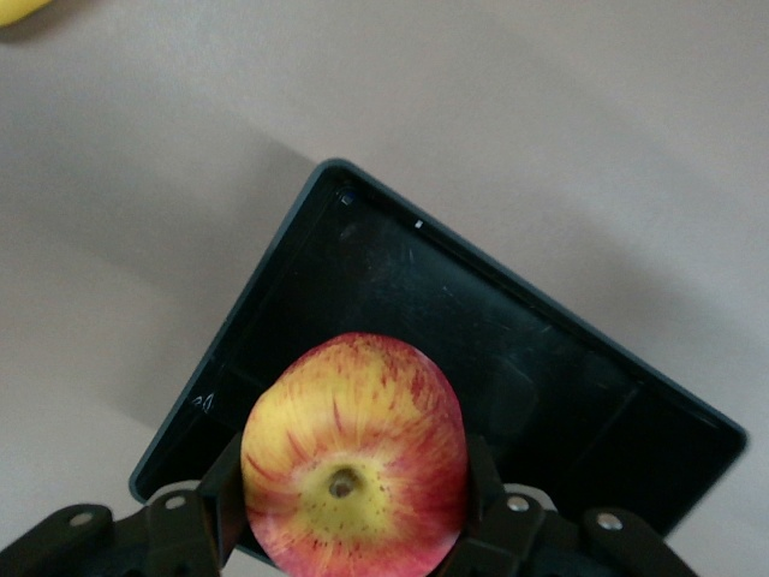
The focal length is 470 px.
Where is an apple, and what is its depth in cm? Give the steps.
Pixel: (355, 451)
Endpoints: (240, 454), (466, 454)
Span in pixels = 466 - 240 = 226 px
Actual span ≈ 6.4 cm
Distance = focal length × actual span / span in pixels = 470 × 6.4 / 226 = 13.3 cm
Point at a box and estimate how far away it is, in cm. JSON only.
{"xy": [517, 348], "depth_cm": 36.4}
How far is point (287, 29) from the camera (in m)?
0.31
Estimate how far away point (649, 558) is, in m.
0.09
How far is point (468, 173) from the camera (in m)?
0.34
